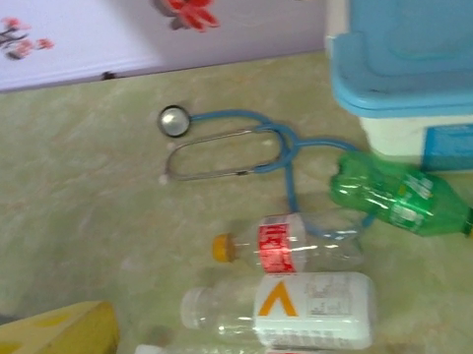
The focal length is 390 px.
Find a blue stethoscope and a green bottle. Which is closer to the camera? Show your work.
Blue stethoscope: pixel (174, 119), depth ≈ 52.9 cm
Green bottle: pixel (406, 198), depth ≈ 36.1 cm
Compare the depths: 36.1 < 52.9
Closer: green bottle
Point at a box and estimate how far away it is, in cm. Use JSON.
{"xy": [467, 33], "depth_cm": 28.6}
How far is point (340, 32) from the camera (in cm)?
31.5
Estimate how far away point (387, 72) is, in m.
0.286
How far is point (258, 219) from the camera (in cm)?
45.5
